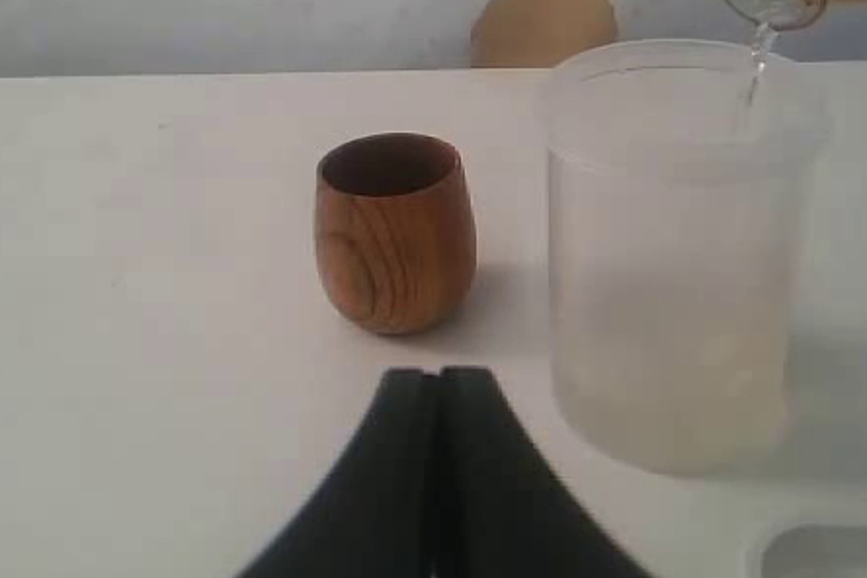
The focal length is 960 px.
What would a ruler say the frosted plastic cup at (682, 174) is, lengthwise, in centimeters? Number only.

16.3

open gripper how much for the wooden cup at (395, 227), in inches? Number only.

2.8

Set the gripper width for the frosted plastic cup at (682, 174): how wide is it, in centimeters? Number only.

8.5

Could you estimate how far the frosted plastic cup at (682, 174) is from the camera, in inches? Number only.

11.9

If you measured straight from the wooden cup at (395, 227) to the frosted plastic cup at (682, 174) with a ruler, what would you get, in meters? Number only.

0.139

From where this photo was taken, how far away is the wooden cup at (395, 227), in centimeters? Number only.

40.3

